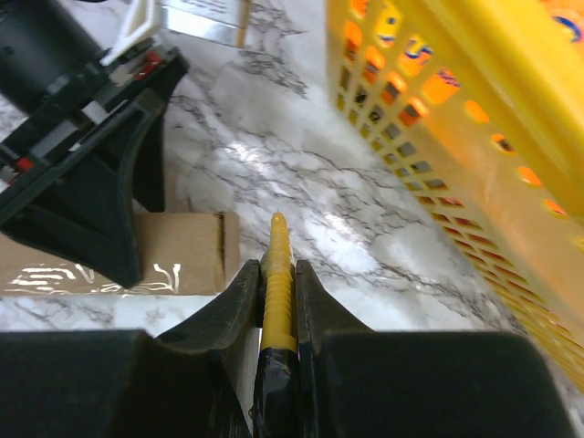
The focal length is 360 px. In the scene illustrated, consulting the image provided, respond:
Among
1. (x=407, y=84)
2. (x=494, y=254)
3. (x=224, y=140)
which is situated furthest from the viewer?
(x=224, y=140)

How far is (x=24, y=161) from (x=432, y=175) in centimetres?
22.8

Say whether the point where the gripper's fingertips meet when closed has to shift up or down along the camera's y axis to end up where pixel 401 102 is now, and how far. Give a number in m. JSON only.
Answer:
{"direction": "up", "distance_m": 0.078}

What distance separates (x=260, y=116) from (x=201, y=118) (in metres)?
0.052

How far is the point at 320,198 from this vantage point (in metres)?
0.318

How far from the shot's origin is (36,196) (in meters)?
0.168

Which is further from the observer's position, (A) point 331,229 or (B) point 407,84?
(A) point 331,229

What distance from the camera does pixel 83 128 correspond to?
18.8 cm

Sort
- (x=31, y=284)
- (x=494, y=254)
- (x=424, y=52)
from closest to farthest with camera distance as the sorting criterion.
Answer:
(x=424, y=52), (x=31, y=284), (x=494, y=254)

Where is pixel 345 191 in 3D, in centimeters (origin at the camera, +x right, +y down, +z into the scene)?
(4.5, -2.6, 31.9)

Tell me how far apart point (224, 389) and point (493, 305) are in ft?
1.095

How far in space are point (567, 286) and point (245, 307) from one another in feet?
0.530

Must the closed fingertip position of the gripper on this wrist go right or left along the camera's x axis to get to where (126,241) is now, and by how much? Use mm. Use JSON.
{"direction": "left", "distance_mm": 88}

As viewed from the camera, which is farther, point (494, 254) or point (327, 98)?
point (327, 98)

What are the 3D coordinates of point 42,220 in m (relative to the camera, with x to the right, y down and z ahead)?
(-0.129, 0.000, 0.182)

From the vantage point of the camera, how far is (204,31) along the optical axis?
0.547ft

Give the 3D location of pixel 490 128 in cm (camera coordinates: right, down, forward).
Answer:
(6.9, -3.3, 12.5)

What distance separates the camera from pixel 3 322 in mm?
312

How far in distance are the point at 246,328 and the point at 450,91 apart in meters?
0.110

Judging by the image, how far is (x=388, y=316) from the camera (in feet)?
1.068

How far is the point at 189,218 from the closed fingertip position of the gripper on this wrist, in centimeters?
9.7

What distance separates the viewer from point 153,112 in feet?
0.511

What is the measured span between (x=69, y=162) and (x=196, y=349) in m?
0.132

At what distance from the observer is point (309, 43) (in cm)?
31.2

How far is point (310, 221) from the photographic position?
0.319 metres

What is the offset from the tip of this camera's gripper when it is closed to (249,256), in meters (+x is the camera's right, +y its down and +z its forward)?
(-0.034, 0.012, 0.169)

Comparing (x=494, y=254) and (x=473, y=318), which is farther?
(x=473, y=318)
